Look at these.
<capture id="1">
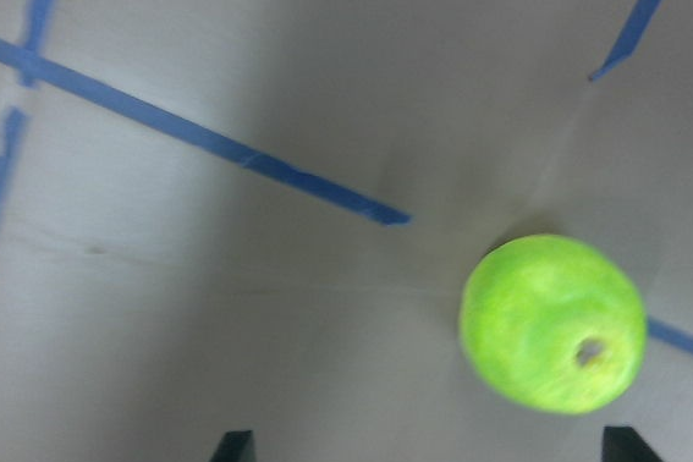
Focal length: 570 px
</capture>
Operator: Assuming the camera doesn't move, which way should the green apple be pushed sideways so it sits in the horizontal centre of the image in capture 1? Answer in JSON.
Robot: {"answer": "left"}
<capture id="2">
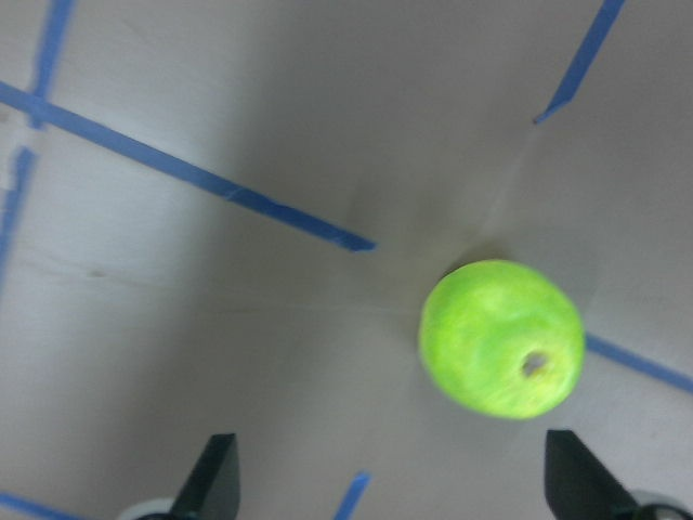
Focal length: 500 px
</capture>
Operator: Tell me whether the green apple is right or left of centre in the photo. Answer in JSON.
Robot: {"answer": "right"}
